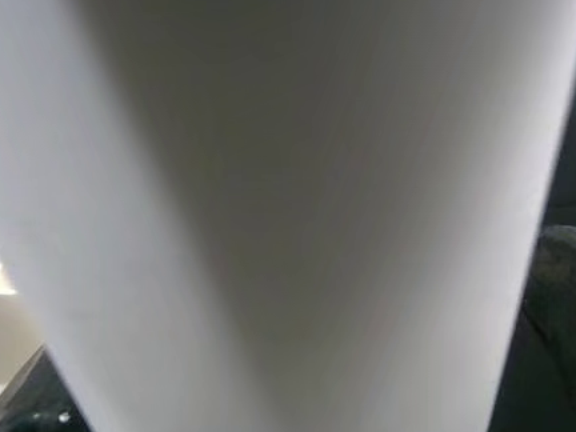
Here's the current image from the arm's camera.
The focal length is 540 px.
How far is point (563,252) from where the picture was taken, in centimetres? A rough figure will do. approximately 8 centimetres
Could you estimate how far point (66,424) is from the camera, in centimetres? A rough figure will do. approximately 6 centimetres
Which one's further back, point (551,283) or point (359,64)? point (551,283)
Point (159,106): less than 10 centimetres from camera? yes
How far back from the lens is point (138,214), in centimetres? A rough figure will do. approximately 5 centimetres
